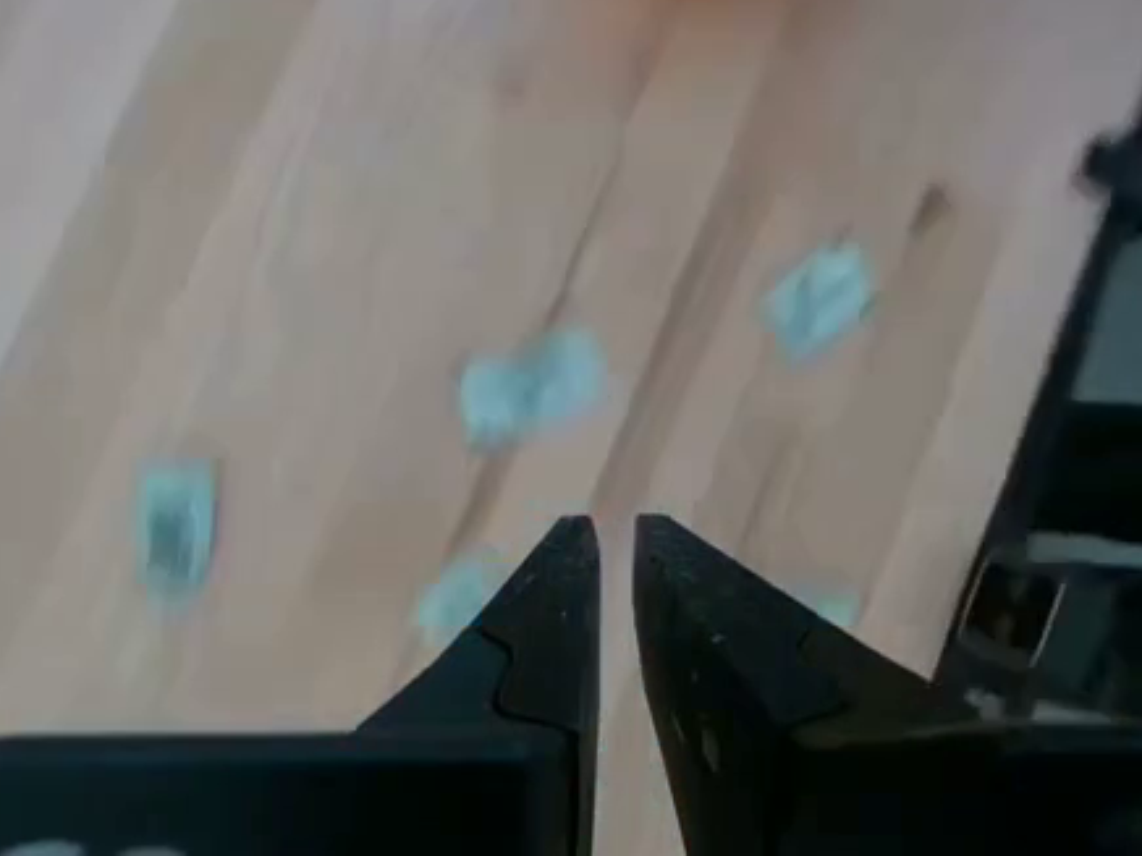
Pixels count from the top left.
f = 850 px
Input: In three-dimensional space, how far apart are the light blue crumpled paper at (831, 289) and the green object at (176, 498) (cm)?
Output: approximately 29.7 cm
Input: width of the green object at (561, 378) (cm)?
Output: approximately 3.2 cm
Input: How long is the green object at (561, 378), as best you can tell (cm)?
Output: approximately 6.6 cm
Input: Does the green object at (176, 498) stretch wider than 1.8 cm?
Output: yes
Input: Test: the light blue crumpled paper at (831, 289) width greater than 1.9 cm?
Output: yes
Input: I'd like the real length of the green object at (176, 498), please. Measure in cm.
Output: approximately 5.5 cm
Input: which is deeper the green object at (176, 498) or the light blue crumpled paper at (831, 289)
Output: the light blue crumpled paper
